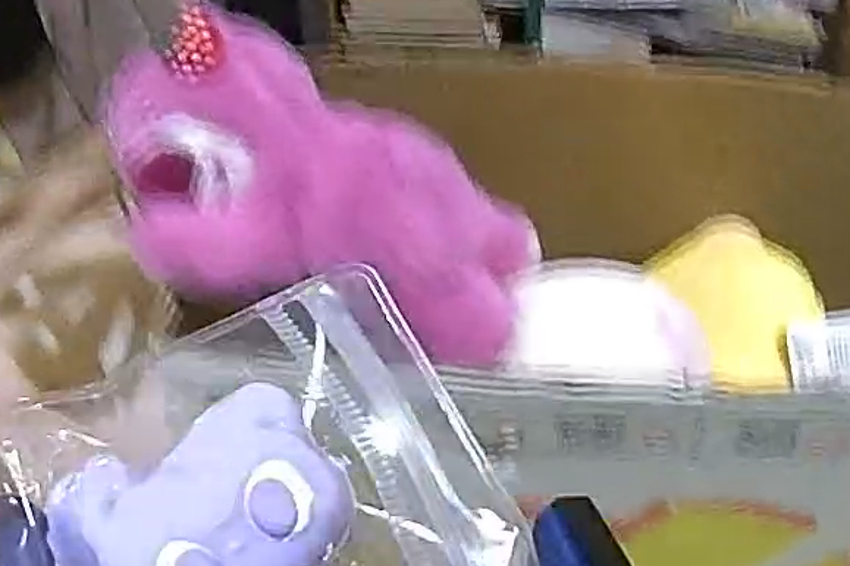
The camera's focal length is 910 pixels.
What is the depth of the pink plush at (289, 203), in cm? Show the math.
Actual span ≈ 11.2 cm
Edge pixels: (112, 93), (512, 342)
Span in pixels = sqrt((512 - 112)^2 + (342 - 93)^2) = 471 px
Depth = focal length * actual span / span in pixels = 910 * 11.2 / 471 = 21.6 cm
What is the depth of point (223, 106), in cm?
20.5
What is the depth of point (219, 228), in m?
0.202
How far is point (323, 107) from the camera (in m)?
0.215
